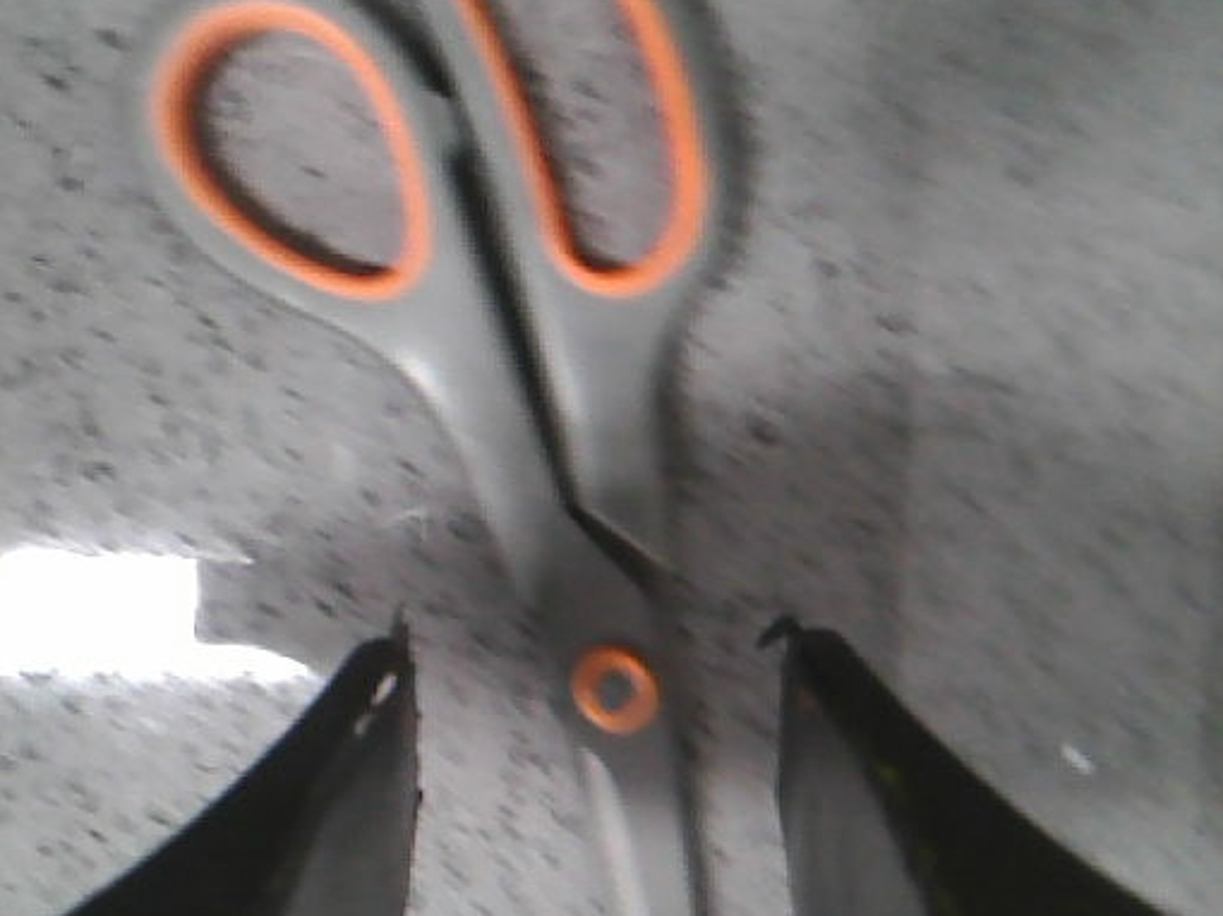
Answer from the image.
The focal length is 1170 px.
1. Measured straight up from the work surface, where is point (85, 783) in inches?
0 in
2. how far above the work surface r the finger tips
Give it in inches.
2 in
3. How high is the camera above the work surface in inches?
7 in
